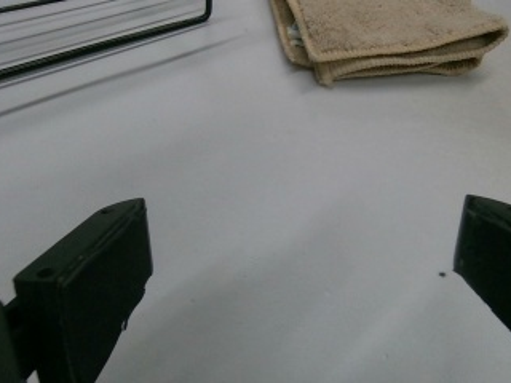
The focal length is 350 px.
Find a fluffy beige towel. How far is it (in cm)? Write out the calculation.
Pixel: (347, 37)
Opposite edges: (281, 43), (500, 43)
Apparent span = 500 - 281 = 219 px
Actual span ~ 13.7 cm
Depth = focal length * actual span / apparent span = 350 * 13.7 / 219 = 21.9 cm
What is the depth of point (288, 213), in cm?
15.0
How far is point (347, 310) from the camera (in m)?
0.129
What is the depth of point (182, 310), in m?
0.122
